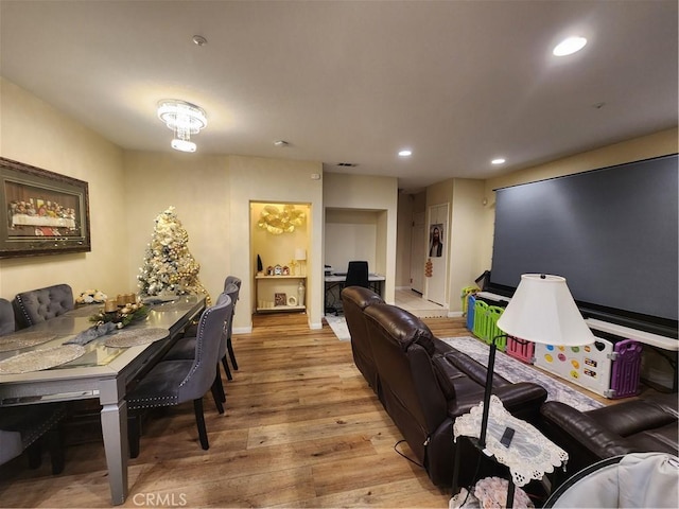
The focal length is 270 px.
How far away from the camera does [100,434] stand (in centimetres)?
210

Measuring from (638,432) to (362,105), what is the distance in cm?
297

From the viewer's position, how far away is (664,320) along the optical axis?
8.61ft

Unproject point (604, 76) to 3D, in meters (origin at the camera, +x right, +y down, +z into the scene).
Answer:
(1.91, -1.28, 1.94)

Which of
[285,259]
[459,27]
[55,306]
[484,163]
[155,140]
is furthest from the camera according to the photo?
[285,259]

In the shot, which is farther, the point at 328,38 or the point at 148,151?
the point at 148,151

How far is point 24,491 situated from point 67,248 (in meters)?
2.02

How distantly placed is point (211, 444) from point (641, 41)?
3.85m

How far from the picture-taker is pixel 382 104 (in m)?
2.40

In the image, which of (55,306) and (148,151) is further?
(148,151)

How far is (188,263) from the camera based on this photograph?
3.51m

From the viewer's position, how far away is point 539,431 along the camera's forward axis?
1413mm

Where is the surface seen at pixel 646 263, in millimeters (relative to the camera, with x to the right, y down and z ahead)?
(3146, 92, 2750)

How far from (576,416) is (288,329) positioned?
3.83 m

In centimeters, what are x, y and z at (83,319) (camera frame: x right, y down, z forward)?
(-218, 55, 228)

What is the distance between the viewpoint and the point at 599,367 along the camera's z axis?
275 cm

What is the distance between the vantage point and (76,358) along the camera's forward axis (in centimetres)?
154

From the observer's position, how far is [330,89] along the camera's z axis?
2172 mm

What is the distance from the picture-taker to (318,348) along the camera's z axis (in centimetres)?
378

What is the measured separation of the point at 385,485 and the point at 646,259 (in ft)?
11.0

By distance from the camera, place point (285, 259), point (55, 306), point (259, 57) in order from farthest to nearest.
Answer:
point (285, 259) → point (55, 306) → point (259, 57)

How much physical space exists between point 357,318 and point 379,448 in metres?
0.95

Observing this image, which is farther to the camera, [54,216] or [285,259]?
[285,259]
